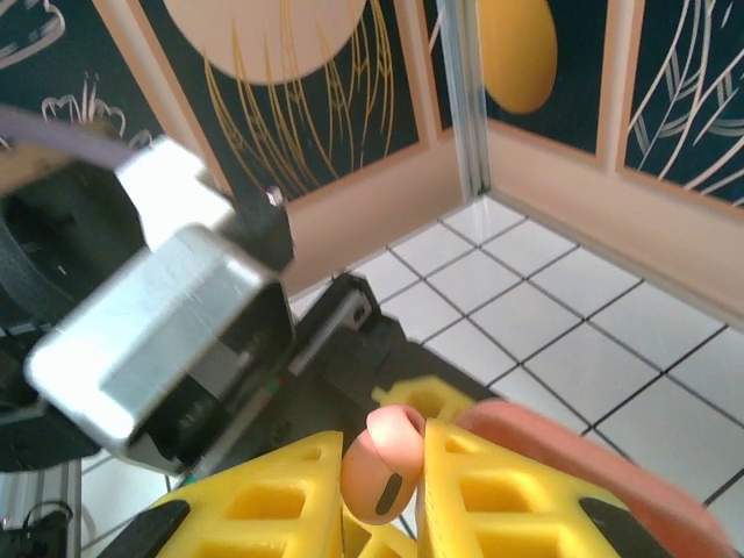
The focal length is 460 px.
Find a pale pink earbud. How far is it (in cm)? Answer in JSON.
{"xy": [384, 462], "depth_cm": 8.2}
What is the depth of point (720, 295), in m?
0.518
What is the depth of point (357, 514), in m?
0.082
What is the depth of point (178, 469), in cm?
10.4
